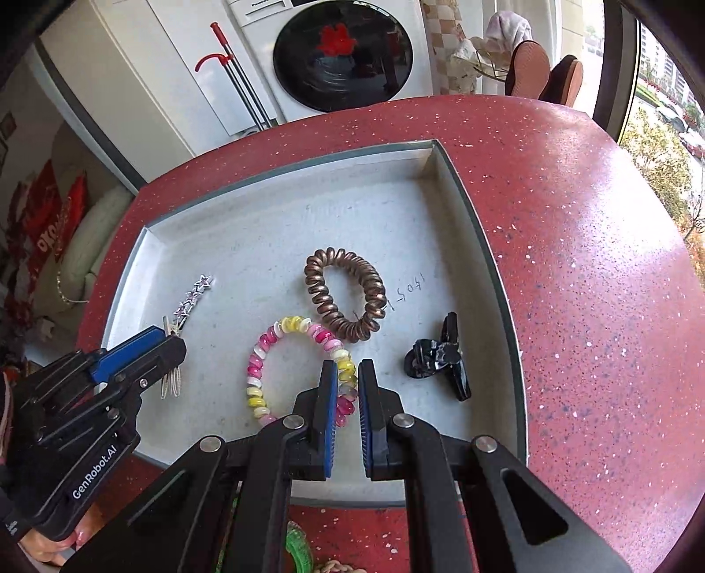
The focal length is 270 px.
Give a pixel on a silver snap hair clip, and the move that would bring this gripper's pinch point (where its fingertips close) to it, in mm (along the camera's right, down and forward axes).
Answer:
(172, 381), offset (-114, 17, 16)

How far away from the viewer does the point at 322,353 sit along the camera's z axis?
0.147m

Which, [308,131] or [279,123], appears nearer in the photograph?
[308,131]

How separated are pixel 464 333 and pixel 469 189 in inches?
4.56

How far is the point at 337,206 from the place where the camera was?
19.3cm

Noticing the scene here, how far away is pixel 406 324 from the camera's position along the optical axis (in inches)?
5.60

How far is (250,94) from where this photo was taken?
626mm

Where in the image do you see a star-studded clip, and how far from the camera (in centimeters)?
[194,298], 18.7 centimeters

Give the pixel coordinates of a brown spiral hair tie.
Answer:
(344, 295)

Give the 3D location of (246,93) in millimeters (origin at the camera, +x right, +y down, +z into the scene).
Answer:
(-307, -647, 619)

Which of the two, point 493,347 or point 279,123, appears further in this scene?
point 279,123

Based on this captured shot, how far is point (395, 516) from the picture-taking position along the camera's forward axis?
10.3 centimetres

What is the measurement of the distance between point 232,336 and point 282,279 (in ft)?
0.167

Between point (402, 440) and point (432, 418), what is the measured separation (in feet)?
0.192

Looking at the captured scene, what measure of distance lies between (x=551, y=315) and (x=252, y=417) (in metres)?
0.185

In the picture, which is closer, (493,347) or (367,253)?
(493,347)

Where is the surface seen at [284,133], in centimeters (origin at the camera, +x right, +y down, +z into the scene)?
(-7.5, -20.9, 28.7)

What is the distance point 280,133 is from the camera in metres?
0.289

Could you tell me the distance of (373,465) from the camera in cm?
6.2

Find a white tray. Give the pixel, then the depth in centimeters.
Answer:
(265, 212), 21.1 centimeters

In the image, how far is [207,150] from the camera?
2.609 feet
